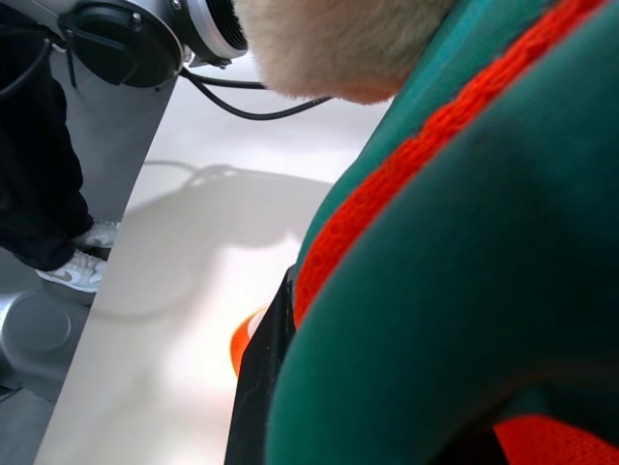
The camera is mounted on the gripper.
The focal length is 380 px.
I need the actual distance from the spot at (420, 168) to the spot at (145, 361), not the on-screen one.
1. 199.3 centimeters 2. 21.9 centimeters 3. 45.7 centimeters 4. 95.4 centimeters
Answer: 2.
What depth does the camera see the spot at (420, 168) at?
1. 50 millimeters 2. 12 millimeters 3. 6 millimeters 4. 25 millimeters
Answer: 1.
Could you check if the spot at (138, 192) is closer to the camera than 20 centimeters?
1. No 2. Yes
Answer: 1.
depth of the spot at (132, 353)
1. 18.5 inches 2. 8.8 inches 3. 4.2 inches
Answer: 2.
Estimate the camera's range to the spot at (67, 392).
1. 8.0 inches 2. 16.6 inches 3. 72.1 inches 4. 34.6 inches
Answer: 1.
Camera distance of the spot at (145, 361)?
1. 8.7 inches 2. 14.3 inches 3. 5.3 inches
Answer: 1.
